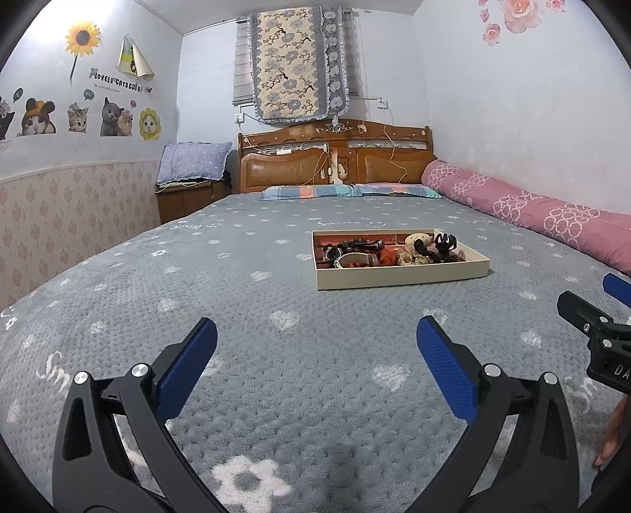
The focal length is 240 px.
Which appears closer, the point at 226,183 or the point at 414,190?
the point at 414,190

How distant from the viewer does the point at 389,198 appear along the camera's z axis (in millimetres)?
1535

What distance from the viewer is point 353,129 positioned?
77.49 inches

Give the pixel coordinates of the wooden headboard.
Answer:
(335, 162)

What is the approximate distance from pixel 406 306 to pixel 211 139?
2363 millimetres

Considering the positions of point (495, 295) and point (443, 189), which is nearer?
point (495, 295)

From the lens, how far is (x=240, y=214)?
1.11m

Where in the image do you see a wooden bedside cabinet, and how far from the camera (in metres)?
(185, 201), 1.816 metres

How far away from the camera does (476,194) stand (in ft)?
3.66

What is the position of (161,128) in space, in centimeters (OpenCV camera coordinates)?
(-144.9, -115.9, 175.0)

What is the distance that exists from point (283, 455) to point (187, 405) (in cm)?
9.5

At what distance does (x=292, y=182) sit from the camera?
1957 millimetres

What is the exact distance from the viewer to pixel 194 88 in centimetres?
186.7

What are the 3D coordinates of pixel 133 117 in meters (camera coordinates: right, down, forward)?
(-1.466, -1.079, 1.320)

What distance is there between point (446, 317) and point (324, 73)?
2.25 meters

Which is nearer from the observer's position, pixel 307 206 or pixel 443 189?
pixel 307 206

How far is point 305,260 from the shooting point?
50.6 centimetres

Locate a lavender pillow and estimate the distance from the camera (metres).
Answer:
(193, 162), 1.782 metres

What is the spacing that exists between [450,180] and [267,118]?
1.60 meters

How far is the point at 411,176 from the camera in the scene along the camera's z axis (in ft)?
6.22

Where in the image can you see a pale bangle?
[355, 259]

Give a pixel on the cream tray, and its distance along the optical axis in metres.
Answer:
(402, 276), 0.371 metres
